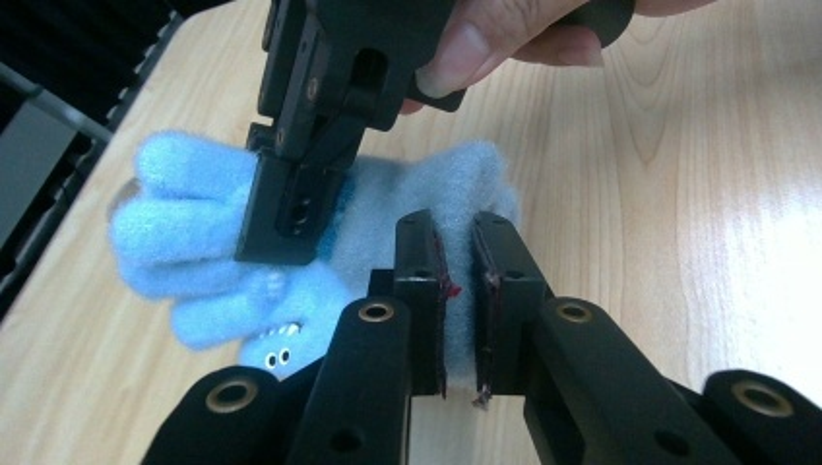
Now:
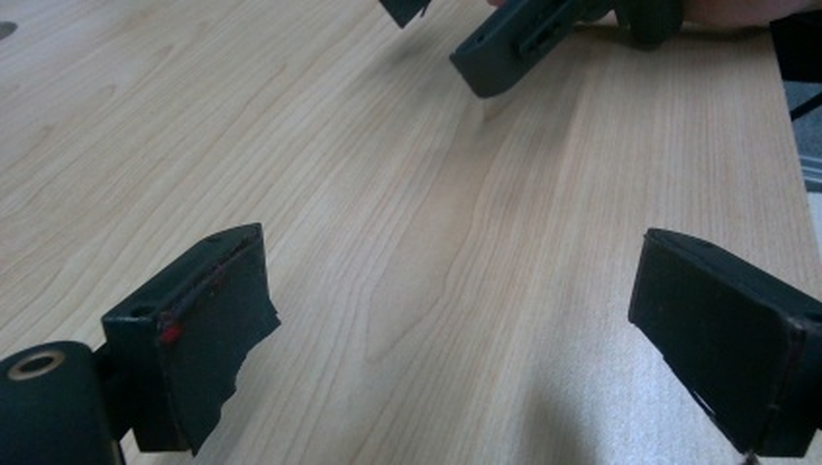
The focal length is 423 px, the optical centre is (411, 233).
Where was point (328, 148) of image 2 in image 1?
hidden
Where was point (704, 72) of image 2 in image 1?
out of view
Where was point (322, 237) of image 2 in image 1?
hidden
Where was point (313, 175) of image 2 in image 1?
hidden
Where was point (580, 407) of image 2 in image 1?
out of view
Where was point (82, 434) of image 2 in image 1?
on the gripper
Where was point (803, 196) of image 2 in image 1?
out of view
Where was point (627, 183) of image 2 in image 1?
out of view
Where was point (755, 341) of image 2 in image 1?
on the gripper
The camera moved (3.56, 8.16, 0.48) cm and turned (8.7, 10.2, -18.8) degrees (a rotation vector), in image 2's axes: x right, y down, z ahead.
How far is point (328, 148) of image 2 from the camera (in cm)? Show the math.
Same point in image 1: hidden, so can't triangulate
Estimated depth ≈ 19.7 cm
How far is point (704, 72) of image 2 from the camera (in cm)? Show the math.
Same point in image 1: out of view, so can't triangulate
Estimated depth ≈ 21.5 cm
